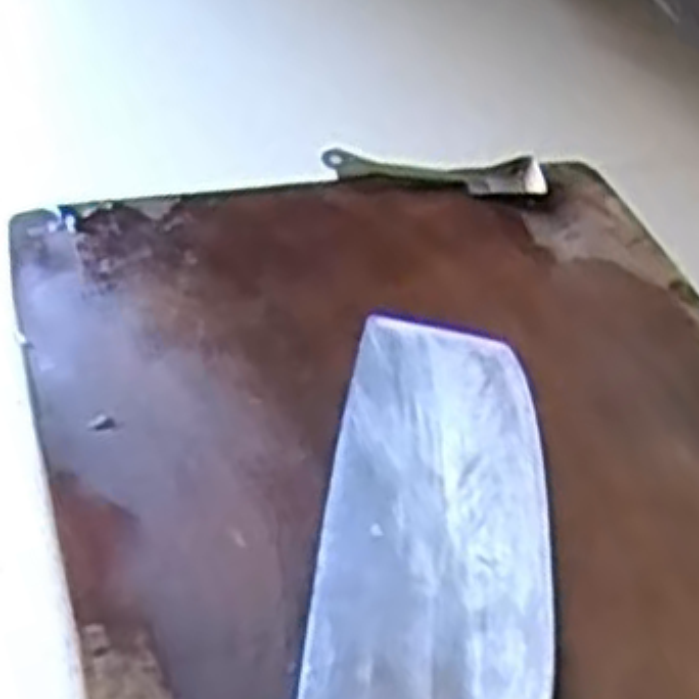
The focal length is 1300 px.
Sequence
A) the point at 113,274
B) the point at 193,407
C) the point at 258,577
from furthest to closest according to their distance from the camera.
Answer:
the point at 113,274 → the point at 193,407 → the point at 258,577

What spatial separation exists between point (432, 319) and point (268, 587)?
16.0 centimetres

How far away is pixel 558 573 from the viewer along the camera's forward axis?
0.485 metres

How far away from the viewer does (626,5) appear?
33.10 inches

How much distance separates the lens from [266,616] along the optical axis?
1.476ft

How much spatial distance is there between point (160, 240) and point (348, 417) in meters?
0.133

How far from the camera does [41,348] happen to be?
1.707 feet

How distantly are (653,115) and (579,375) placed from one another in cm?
32.4

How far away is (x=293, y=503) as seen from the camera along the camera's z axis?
48.7 cm

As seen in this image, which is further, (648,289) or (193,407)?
(648,289)

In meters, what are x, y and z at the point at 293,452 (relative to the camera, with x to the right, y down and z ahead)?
(-0.022, 0.040, 0.505)

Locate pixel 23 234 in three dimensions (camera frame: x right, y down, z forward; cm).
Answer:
(-14.6, -5.2, 57.4)

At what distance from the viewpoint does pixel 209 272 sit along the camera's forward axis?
0.569 metres

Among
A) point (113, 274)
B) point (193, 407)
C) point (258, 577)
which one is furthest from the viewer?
point (113, 274)

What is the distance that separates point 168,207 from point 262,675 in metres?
0.252

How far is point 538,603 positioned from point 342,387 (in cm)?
12.0

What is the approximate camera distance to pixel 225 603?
45.1cm

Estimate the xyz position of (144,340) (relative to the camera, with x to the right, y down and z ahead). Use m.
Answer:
(-0.086, -0.004, 0.538)

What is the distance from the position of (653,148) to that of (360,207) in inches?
10.57

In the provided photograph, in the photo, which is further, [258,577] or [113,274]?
[113,274]

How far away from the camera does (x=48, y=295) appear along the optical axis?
547mm

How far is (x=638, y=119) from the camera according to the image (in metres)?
0.834
